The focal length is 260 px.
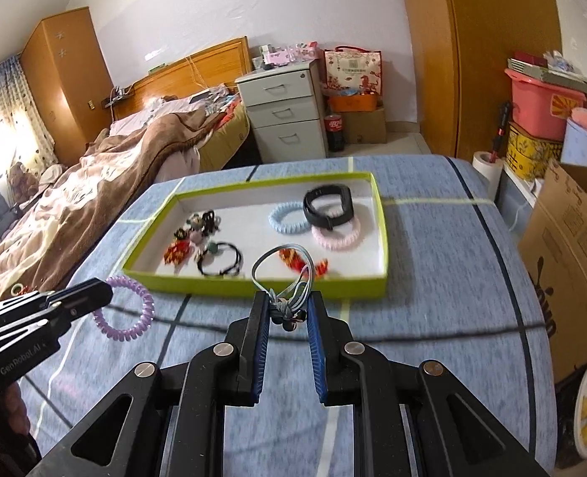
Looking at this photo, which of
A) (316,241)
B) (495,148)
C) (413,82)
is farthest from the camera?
(413,82)

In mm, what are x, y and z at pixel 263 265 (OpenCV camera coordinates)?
(-29, 26, 252)

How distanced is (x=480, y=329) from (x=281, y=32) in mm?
1793

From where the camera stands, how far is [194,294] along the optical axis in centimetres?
24.1

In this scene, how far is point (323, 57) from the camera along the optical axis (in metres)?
1.252

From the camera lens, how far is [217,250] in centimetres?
28.0

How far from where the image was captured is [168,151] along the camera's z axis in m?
0.783

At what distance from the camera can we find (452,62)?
62.6cm

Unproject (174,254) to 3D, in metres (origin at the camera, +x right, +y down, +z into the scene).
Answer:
(-0.137, 0.019, 0.275)

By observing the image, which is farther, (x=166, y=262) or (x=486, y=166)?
(x=486, y=166)

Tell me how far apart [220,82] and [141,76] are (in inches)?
33.96

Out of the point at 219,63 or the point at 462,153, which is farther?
the point at 219,63

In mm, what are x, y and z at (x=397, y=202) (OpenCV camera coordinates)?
(120, -41, 280)

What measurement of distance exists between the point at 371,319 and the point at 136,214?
1.364ft

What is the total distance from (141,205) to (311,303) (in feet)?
1.430

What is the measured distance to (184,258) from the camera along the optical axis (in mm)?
284

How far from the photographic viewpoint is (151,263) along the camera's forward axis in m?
0.289

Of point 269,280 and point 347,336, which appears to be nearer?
point 347,336

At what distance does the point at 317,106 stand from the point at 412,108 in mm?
750

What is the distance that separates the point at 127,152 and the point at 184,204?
1106mm

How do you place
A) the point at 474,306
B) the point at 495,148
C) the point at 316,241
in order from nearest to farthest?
the point at 474,306 → the point at 316,241 → the point at 495,148

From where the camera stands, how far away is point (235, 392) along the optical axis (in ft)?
0.205

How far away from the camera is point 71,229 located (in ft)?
1.843
